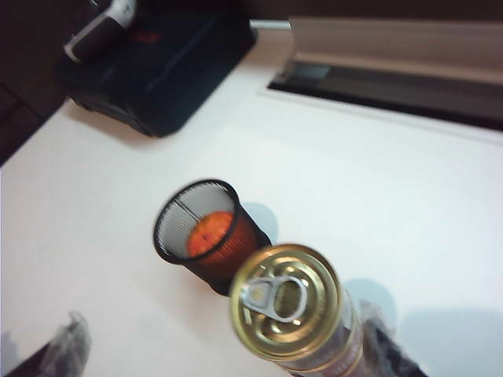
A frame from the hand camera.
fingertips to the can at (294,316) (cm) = 7.4
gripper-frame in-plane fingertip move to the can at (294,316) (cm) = 2.5 to the right, 5.2 down
